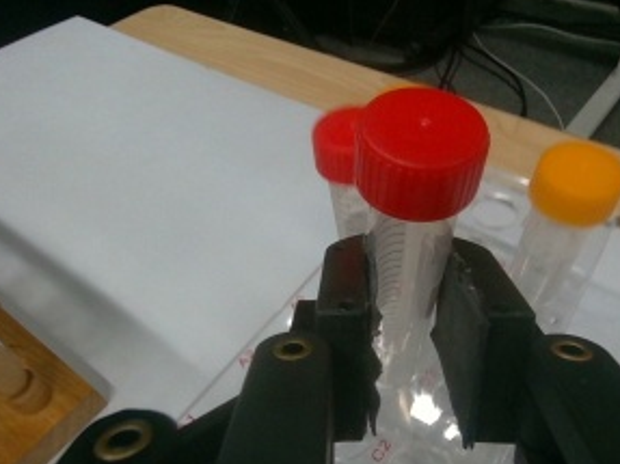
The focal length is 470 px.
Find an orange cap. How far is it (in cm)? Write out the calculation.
Pixel: (580, 175)
Opposite edges: (538, 163), (617, 203)
Size in the image = √((617 − 538)² + (203 − 163)²) = 89 px
True size ≈ 2.0 cm
Depth = focal length × true size / size in the image = 470 × 2.0 / 89 = 10.6 cm
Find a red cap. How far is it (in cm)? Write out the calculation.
Pixel: (424, 132)
Opposite edges: (423, 89), (423, 221)
Size in the image = 221 − 89 = 132 px
True size ≈ 1.8 cm
Depth = focal length × true size / size in the image = 470 × 1.8 / 132 = 6.4 cm
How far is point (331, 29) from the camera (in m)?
1.470
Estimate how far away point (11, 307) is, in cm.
24.5
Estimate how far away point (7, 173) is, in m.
0.318
